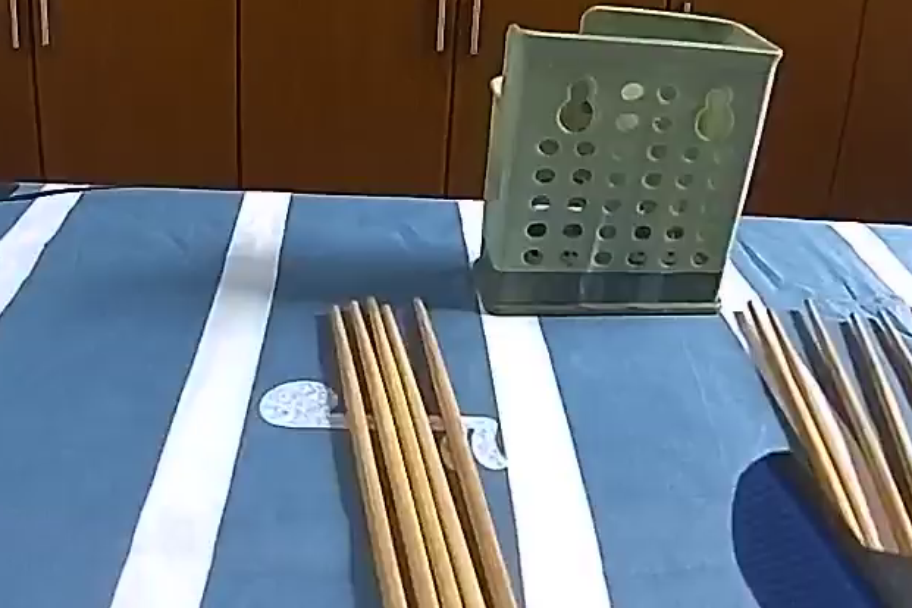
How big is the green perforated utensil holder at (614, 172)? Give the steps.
True span: about 16.1 cm
Edges: (611, 314), (644, 9)
Span in pixels = sqrt((644 - 611)^2 + (314 - 9)^2) = 307 px
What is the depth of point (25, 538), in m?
0.29
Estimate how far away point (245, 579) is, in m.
0.28
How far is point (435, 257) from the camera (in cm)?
50.5
